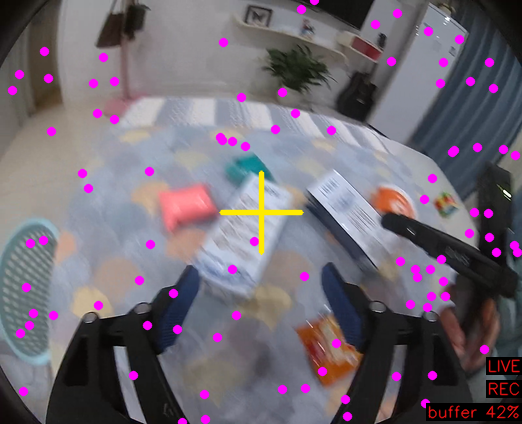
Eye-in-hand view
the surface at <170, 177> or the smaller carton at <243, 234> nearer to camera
smaller carton at <243, 234>
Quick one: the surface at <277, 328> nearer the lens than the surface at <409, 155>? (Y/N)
Y
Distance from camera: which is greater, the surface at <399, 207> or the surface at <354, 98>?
surface at <354, 98>
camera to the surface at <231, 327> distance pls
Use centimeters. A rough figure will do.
16
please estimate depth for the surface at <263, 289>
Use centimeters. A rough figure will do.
18
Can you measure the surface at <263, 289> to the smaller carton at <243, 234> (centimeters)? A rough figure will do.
6
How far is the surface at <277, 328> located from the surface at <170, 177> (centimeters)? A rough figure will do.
21
